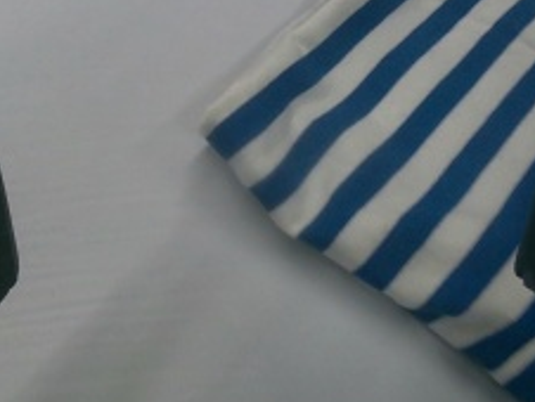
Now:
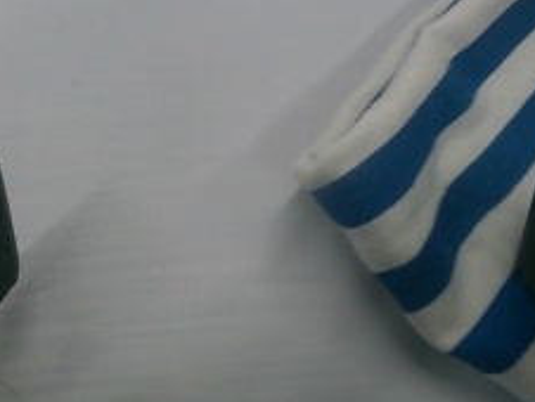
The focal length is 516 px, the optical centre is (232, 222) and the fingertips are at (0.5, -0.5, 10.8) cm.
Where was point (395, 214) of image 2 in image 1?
[255, 145]
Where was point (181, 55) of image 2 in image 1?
[124, 56]
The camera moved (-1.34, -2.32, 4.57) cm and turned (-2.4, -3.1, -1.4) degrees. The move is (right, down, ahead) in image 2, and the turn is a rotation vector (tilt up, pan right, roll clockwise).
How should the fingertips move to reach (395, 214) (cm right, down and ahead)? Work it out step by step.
In image 1: (255, 145)
Lens distortion: small
With the camera's turn undone = (255, 145) rotated by (2.4, 3.1, 1.4) degrees = (286, 123)
Disparity in x = 286 - 395 = -109 px
Pixels from centre = 286 - 232 = 54 px
Depth = (focal length * move right - pixels from centre * move ahead) / disparity = (516 * (-1.34) - 54 * 4.57) / (-109) = (-691.44 - 246.78) / (-109) = -938.22 / (-109) = 8.6 cm
Right of the camera = (x - centre x) * depth / focal length = (395 - 232) * 8.6 / 516 = 2.7 cm
Down from the camera = (y - centre y) * depth / focal length = (214 - 222) * 8.6 / 516 = -0.1 cm
Offset = (right, down, depth) - fingertips = (2.7, -0.1, 8.6) - (0.5, -0.5, 10.8) = (2.2, 0.4, -2.2) cm
Between the fingers? maybe
